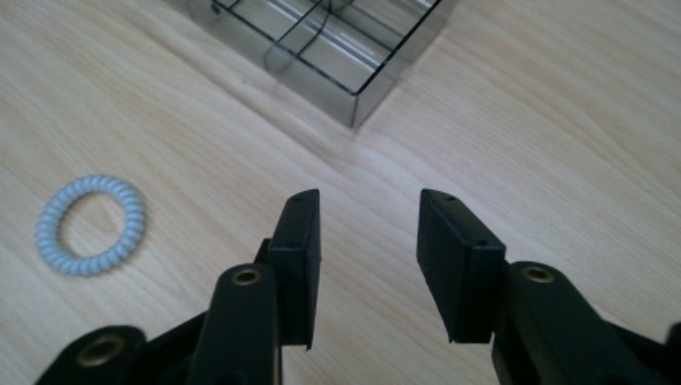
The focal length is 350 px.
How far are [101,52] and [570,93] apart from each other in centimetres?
30.3

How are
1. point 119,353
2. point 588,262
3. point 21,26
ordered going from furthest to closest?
point 21,26
point 588,262
point 119,353

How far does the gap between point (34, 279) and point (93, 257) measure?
3.2cm

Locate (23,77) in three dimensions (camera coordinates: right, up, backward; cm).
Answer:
(-19.1, 6.9, -20.9)

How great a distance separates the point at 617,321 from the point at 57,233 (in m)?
0.301

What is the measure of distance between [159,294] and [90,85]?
135 millimetres

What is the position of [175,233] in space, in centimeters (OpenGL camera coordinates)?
(-8.8, -2.2, -18.6)

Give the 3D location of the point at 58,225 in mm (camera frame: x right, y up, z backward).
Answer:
(-148, -18, -182)

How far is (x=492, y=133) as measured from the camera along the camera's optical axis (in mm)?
216

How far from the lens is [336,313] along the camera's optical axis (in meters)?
0.179

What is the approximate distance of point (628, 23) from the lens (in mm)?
249

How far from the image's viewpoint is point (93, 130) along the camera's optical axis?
201mm

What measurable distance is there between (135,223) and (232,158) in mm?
61

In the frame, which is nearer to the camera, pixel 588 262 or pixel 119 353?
pixel 119 353

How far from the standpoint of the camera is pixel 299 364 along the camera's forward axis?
170 mm

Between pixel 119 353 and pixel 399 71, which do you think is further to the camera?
pixel 399 71

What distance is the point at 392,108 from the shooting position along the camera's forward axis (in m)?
0.217

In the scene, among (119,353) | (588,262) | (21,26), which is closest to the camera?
(119,353)

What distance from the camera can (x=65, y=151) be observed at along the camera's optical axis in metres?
0.196

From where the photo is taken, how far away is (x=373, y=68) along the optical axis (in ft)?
0.725

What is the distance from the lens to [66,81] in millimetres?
210

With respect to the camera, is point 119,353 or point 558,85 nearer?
point 119,353

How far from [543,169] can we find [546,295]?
175 millimetres
